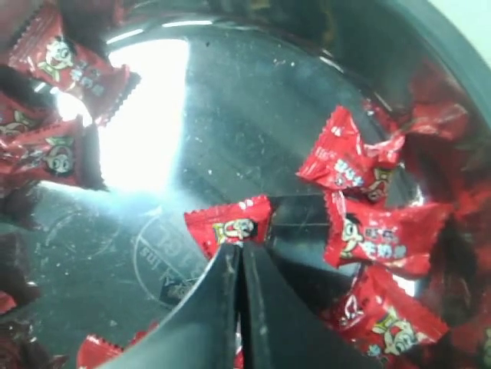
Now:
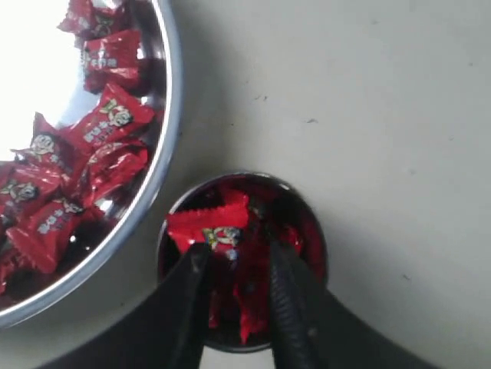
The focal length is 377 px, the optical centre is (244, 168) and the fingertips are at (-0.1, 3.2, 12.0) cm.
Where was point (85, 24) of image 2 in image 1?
[354, 180]
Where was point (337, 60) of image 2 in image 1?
out of view
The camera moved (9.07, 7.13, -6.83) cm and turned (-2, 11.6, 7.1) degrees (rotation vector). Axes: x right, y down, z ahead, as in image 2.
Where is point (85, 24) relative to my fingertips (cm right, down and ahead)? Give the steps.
Match in image 1: (354, 180)
Lens distortion: small
Corrected for the turn = (354, 180) rotated by (2, -11.6, -7.1) degrees = (275, 158)
Shift in x = 275 - 85 = 190 px
Pixels from centre = 275 - 244 = 31 px
Depth = (focal length * move right - pixels from centre * move ahead) / shift = (377 * 9.07 - 31 * (-6.83)) / 190 = (3419.39 - (-211.73)) / 190 = 3631.12 / 190 = 19.1 cm
Right of the camera ≈ -7.9 cm
Down from the camera ≈ -7.1 cm
From the fingertips = (right, down, depth) - fingertips = (-7.9, -7.1, 19.1) - (-0.1, 3.2, 12.0) = (-7.8, -10.3, 7.1) cm
Is that point where the fingertips would close? no
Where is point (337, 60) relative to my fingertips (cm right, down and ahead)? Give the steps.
Match in image 1: out of view, so can't triangulate
Depth ≈ 22.7 cm
Right of the camera = (x - centre x) * depth / focal length = (337 - 244) * 22.7 / 377 = 5.6 cm
Down from the camera = (y - centre y) * depth / focal length = (60 - 168) * 22.7 / 377 = -6.5 cm
From the fingertips = (right, down, depth) - fingertips = (5.6, -6.5, 22.7) - (-0.1, 3.2, 12.0) = (5.7, -9.7, 10.7) cm
Is that point where the fingertips would close? no
